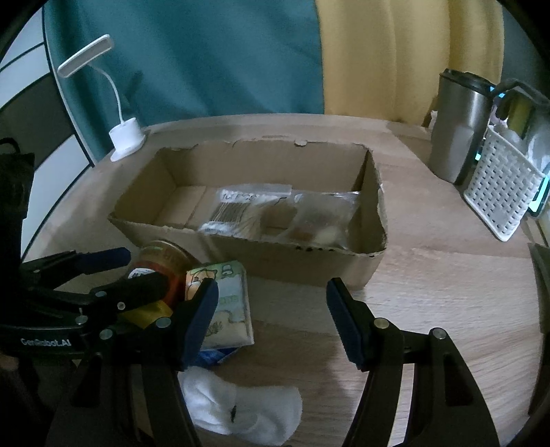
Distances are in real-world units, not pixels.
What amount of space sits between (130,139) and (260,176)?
43.5 centimetres

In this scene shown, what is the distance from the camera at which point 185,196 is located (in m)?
0.271

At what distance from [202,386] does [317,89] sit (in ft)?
1.662

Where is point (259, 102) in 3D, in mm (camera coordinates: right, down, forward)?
(-32, -290, 442)

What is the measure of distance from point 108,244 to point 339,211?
306mm

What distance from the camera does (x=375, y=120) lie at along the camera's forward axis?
388mm

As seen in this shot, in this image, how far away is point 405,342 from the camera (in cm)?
6.2

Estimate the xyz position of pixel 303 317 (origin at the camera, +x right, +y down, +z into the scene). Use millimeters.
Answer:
(25, 74, 158)

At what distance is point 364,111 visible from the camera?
391 millimetres

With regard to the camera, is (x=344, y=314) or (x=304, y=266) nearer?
(x=344, y=314)

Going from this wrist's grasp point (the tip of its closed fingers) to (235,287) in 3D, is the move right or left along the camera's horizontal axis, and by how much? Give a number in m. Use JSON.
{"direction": "left", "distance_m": 0.027}

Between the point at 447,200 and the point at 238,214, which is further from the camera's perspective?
the point at 447,200

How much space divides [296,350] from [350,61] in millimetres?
466

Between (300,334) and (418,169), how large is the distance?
0.936ft

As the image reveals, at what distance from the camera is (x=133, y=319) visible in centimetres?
12.2

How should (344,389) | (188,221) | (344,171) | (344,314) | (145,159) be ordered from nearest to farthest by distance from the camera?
(344,314), (344,389), (344,171), (188,221), (145,159)

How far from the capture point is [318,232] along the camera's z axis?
169 millimetres

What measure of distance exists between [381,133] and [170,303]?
1.380ft

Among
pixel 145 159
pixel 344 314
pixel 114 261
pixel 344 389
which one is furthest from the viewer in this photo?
pixel 145 159

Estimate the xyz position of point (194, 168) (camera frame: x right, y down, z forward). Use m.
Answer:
(-0.100, -0.073, 0.256)

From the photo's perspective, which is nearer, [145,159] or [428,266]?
[428,266]

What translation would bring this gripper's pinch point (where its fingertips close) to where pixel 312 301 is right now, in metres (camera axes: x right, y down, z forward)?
(0.032, 0.027, 0.036)

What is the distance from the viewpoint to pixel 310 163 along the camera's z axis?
212 mm

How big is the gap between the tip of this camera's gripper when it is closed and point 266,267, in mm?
32

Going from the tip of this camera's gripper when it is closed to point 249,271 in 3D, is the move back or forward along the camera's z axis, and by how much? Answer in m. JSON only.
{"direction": "forward", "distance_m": 0.049}

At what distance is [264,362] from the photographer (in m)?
0.137

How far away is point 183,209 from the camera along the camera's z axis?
0.256 metres
